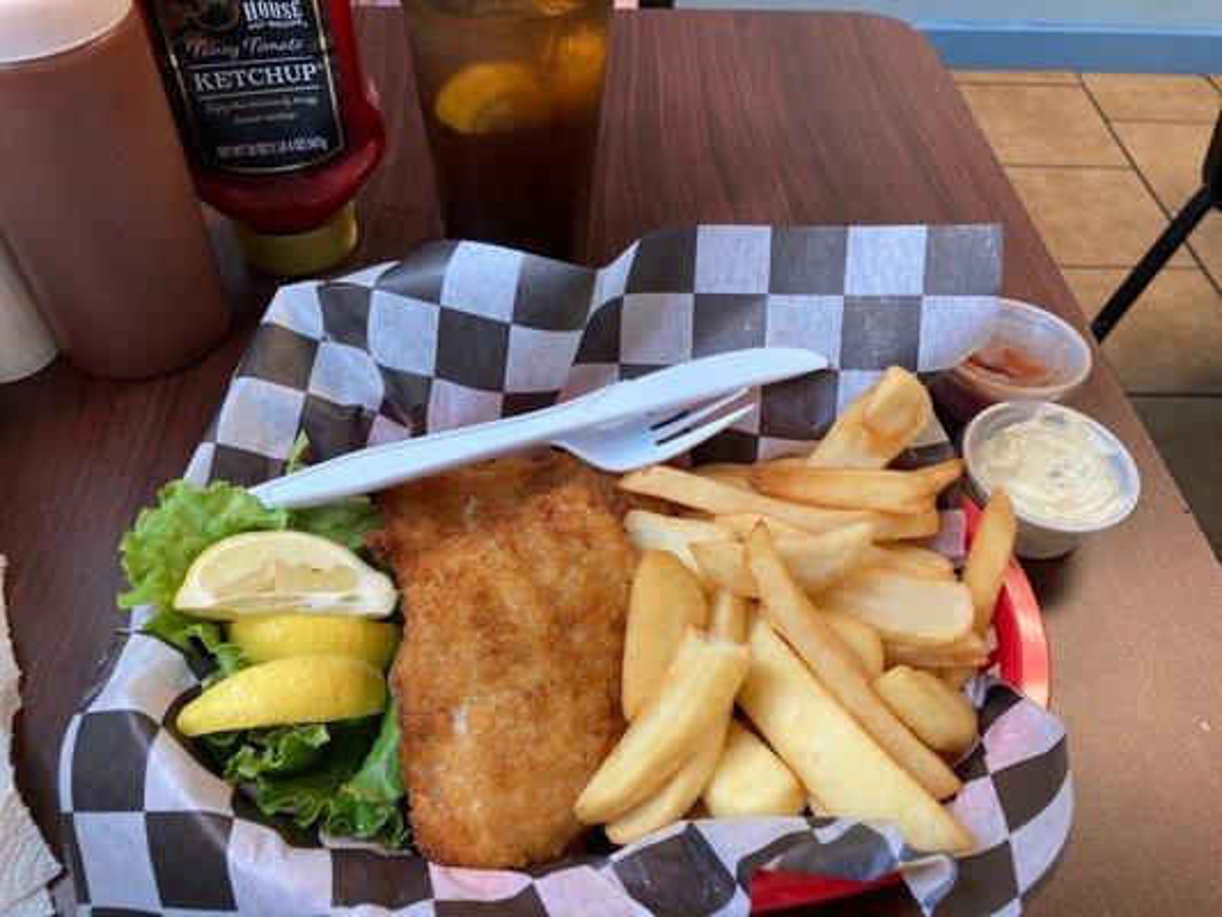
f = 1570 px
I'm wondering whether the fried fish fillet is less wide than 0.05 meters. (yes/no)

No.

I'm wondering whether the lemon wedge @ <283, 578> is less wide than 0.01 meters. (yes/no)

No.

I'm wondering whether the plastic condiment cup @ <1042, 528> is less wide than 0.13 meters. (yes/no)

Yes.

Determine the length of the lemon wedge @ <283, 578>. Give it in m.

0.058

